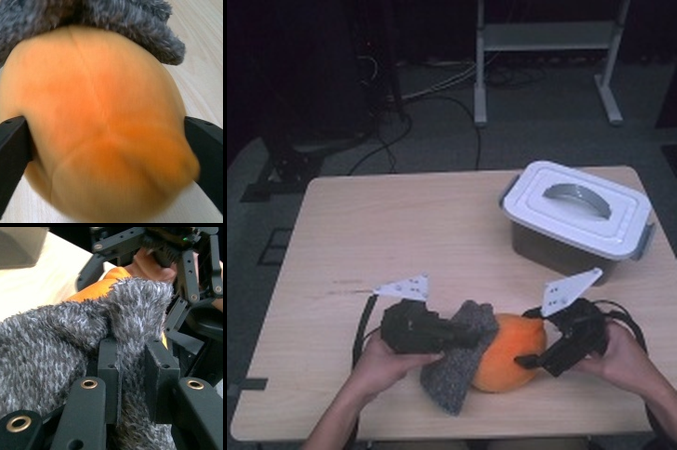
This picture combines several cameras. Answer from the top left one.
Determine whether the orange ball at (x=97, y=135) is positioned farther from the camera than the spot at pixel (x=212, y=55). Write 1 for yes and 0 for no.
0
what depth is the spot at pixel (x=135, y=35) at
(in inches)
Roughly 3.8 in.
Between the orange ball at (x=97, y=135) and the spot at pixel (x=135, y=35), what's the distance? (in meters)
That's roughly 0.052 m.
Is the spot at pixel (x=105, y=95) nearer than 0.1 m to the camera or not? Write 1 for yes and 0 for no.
1
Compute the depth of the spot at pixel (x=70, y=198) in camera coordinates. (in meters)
Its depth is about 0.074 m.
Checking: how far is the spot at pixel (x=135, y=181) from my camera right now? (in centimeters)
I'd estimate 7.3 cm.
